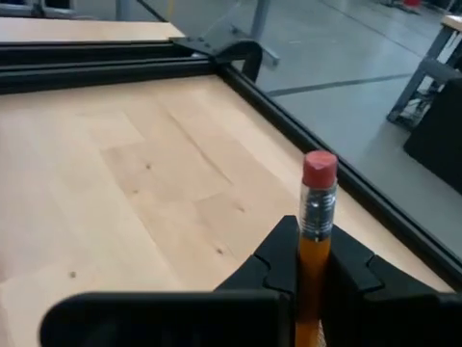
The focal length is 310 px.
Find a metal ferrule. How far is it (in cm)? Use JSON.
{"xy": [318, 199], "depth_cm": 7.3}
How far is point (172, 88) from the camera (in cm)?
39.9
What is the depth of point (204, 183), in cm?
29.6
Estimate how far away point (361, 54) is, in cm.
358.1
